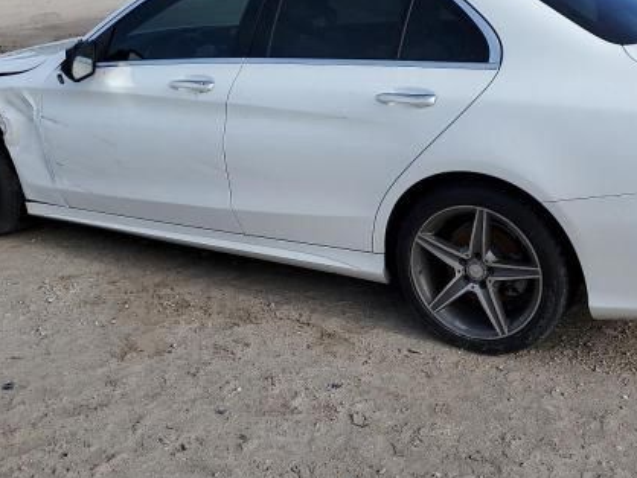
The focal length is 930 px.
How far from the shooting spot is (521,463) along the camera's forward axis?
3163mm

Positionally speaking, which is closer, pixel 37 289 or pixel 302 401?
pixel 302 401

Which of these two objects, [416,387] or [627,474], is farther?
[416,387]

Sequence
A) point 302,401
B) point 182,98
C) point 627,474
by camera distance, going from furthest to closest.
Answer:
1. point 182,98
2. point 302,401
3. point 627,474

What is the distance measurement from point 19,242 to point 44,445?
2.53m

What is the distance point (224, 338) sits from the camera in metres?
4.27

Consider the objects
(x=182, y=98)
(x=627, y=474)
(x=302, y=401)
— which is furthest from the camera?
(x=182, y=98)

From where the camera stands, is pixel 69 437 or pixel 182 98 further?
pixel 182 98

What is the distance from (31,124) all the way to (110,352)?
1.75 m

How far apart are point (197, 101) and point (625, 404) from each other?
2.39 metres

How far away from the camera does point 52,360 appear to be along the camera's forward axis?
415 cm

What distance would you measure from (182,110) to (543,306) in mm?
2003

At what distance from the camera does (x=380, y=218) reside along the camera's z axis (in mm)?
3991

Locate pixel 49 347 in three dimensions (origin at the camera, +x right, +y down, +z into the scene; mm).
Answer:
(-1195, 484, 4278)

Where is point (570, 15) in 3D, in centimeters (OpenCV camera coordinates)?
(101, -90, 366)

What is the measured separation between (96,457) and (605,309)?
1.96 meters

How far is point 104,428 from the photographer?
3558 millimetres

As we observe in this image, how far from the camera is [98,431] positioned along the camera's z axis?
354 centimetres

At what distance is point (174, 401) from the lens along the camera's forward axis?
3.73 metres

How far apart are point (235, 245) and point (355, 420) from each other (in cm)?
138

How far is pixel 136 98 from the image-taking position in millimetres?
4758

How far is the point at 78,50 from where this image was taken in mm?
4976

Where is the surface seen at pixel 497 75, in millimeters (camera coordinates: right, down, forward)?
(704, -645, 3613)
